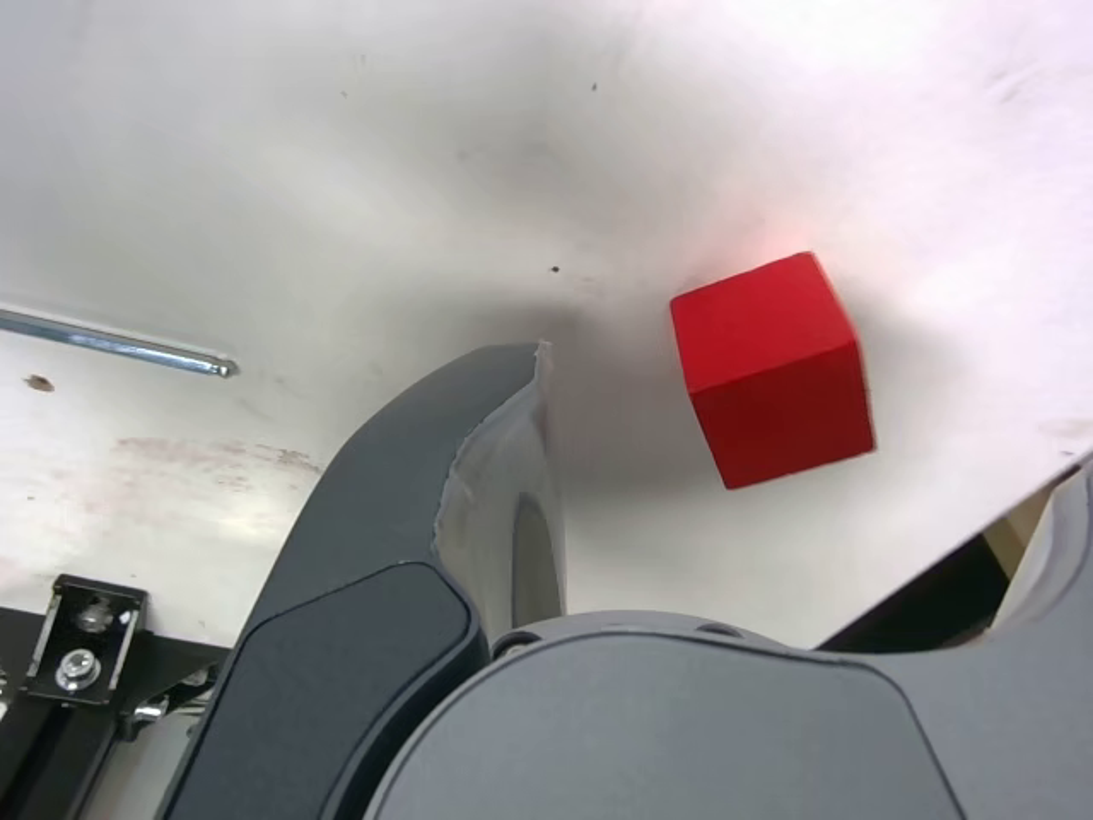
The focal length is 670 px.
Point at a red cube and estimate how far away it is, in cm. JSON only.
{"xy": [764, 337], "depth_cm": 15.8}
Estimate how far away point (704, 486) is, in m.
0.236
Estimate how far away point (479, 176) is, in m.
0.161
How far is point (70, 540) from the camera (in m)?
0.265
